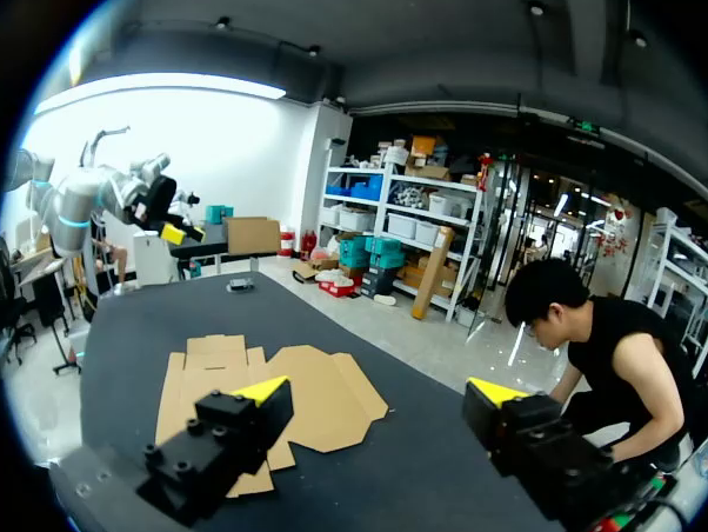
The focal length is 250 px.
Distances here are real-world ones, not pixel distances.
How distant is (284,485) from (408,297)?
2.848 metres

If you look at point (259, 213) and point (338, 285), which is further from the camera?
point (259, 213)

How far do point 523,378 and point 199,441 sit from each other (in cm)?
221.7

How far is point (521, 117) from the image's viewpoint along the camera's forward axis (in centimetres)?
205.6

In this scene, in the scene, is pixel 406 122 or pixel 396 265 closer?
pixel 396 265

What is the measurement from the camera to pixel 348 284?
8.982 ft

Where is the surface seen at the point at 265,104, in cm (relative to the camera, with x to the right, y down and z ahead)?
(-130.9, -230.8, 279.1)

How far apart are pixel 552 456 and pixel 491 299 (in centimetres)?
385.8

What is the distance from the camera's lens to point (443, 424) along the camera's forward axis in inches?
13.51

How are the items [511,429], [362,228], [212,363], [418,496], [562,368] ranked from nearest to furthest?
[511,429] → [418,496] → [212,363] → [562,368] → [362,228]

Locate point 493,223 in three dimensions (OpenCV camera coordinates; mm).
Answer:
(1470, -488, 2304)

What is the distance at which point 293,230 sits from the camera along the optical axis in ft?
12.429

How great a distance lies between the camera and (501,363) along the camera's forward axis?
1.728 meters

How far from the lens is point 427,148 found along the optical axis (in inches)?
98.11

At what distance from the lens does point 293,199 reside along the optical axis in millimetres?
3675

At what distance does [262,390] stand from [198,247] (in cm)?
145.3

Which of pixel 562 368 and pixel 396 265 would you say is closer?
pixel 562 368

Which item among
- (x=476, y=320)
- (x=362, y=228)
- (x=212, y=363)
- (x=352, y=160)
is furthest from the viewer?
(x=352, y=160)

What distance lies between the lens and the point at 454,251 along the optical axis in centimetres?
248.0

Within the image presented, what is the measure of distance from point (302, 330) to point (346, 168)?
3057mm

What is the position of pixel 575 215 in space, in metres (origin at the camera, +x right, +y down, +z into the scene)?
(3.903, -1.026, 3.011)

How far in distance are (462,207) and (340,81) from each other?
2.679m

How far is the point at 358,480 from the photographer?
234 millimetres
